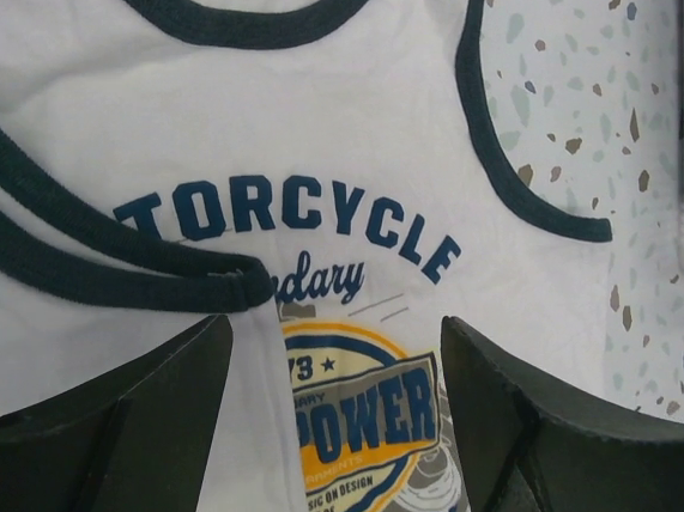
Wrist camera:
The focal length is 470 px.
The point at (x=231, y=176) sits 21.5cm from the camera.
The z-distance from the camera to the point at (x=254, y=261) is 21.5cm.
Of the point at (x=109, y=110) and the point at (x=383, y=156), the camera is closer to the point at (x=109, y=110).
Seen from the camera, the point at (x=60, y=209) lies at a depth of 18.1cm.
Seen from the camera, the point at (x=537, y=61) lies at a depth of 30.7cm.
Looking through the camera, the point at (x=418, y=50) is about 26.2cm away.
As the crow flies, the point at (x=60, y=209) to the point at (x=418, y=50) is 19.8cm.
